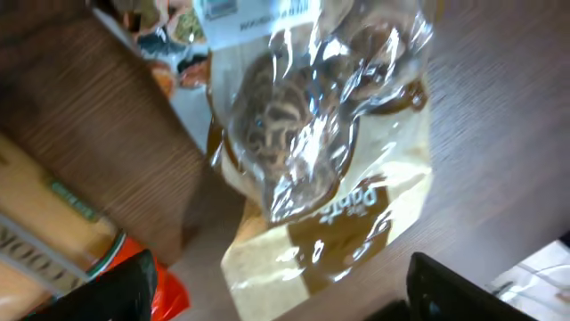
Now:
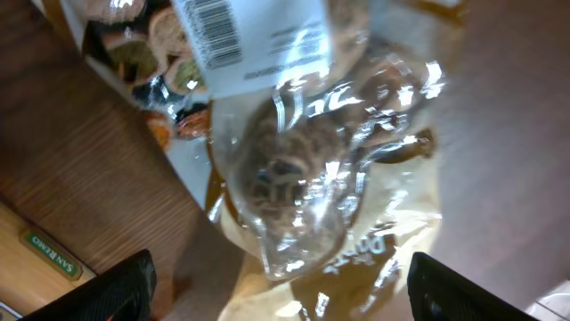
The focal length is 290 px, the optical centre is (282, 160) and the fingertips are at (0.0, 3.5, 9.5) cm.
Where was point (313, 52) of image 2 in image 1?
[302, 2]
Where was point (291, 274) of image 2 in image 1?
[287, 217]
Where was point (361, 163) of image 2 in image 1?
[351, 115]
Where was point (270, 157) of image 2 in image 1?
[266, 105]
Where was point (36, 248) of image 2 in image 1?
[57, 193]
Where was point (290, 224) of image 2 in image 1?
[285, 168]
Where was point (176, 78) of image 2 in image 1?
[177, 30]
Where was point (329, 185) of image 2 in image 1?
[321, 132]
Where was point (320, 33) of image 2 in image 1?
out of view
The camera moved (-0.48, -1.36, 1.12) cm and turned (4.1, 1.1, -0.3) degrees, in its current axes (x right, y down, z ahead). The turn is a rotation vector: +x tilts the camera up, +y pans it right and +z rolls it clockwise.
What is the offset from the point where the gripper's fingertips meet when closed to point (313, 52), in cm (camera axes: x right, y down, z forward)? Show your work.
Match in image 1: (302, 2)
Lens distortion: small
Without the rotation = (302, 2) rotated by (-4.1, -1.1, 0.3) degrees = (297, 28)
Shift in y = 28 - 52 = -24 px
Pixels from centre = 28 - 160 = -132 px
Depth = (focal length * move down - pixels from centre * move ahead) / shift = (290 * (-1.36) - (-132) * 1.12) / (-24) = (-394.4 - (-147.84)) / (-24) = -246.56 / (-24) = 10.3 cm
Right of the camera = (x - centre x) * depth / focal length = (313 - 282) * 10.3 / 290 = 1.1 cm
Down from the camera = (y - centre y) * depth / focal length = (52 - 160) * 10.3 / 290 = -3.8 cm
From the fingertips = (right, down, depth) - fingertips = (1.1, -3.8, 10.3) - (0.0, 3.5, 9.5) = (1.1, -7.3, 0.8) cm
Between the fingers? no
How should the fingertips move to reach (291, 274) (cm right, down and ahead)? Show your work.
Match in image 1: (287, 217)
Lens distortion: small
Without the rotation = (287, 217) rotated by (-4.1, -1.1, 0.3) degrees = (281, 239)
Shift in y = 239 - 274 = -35 px
Pixels from centre = 239 - 160 = 79 px
Depth = (focal length * move down - pixels from centre * move ahead) / shift = (290 * (-1.36) - 79 * 1.12) / (-35) = (-394.4 - 88.48) / (-35) = -482.88 / (-35) = 13.8 cm
Right of the camera = (x - centre x) * depth / focal length = (291 - 282) * 13.8 / 290 = 0.4 cm
Down from the camera = (y - centre y) * depth / focal length = (274 - 160) * 13.8 / 290 = 5.4 cm
From the fingertips = (right, down, depth) - fingertips = (0.4, 5.4, 13.8) - (0.0, 3.5, 9.5) = (0.4, 1.9, 4.3) cm
Between the fingers? no
